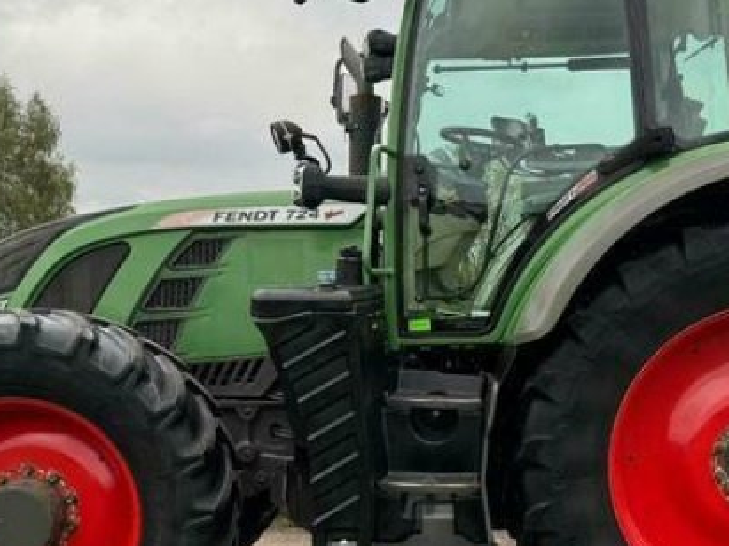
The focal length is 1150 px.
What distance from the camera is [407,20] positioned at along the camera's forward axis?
12.8 feet

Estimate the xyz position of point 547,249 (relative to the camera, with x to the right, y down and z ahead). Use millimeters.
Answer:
(592, -77, 3692)

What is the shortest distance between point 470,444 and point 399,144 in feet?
3.40

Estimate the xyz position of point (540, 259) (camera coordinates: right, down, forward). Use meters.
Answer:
(0.57, -0.04, 3.69)

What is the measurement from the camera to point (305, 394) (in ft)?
12.2

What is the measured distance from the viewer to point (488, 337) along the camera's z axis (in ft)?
12.5

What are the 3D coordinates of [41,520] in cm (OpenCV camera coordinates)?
(-101, 78, 362)

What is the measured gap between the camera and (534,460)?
133 inches

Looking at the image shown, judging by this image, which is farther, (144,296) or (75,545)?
(144,296)

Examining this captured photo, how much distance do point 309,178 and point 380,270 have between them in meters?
0.44

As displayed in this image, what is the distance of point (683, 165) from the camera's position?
3.52 metres

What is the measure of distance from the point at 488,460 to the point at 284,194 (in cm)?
154

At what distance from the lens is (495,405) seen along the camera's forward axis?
3.67 meters

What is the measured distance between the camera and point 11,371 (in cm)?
361

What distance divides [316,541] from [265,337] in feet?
2.23

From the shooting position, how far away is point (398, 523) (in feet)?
12.2

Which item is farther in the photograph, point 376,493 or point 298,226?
point 298,226

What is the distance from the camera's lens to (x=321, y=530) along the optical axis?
3656 mm

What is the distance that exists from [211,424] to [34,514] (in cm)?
62

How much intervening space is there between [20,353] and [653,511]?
6.69 feet
